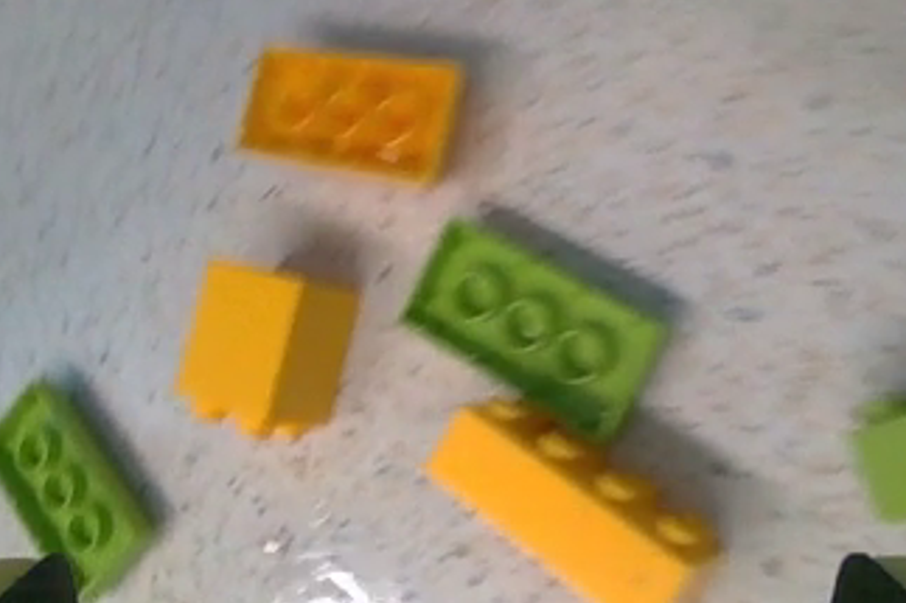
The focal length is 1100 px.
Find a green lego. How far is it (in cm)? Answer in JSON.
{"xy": [503, 307], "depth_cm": 28.1}
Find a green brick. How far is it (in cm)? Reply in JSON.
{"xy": [54, 472], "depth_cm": 33.0}
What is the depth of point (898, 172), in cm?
25.2
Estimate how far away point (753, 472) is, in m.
0.254
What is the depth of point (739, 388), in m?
0.259
